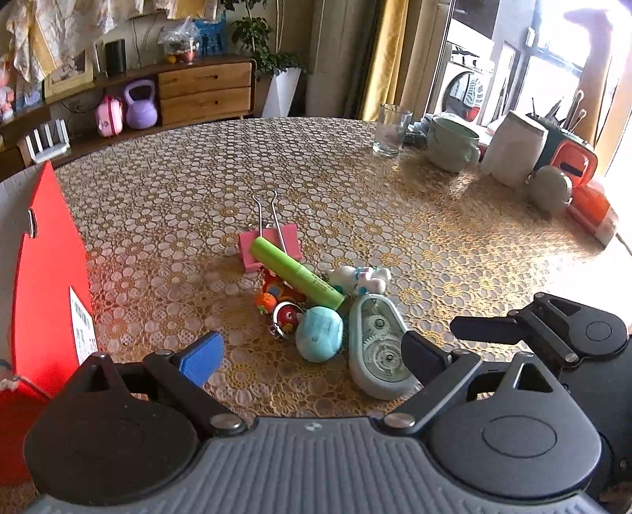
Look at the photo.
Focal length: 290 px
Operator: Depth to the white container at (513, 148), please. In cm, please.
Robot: 40.1
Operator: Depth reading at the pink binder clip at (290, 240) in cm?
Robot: 25.0
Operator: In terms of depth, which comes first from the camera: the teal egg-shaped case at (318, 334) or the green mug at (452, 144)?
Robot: teal egg-shaped case
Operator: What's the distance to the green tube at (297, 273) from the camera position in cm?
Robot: 21.0
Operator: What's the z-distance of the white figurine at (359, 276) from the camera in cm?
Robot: 21.5
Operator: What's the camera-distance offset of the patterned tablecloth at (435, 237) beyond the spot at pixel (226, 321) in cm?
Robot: 10.3
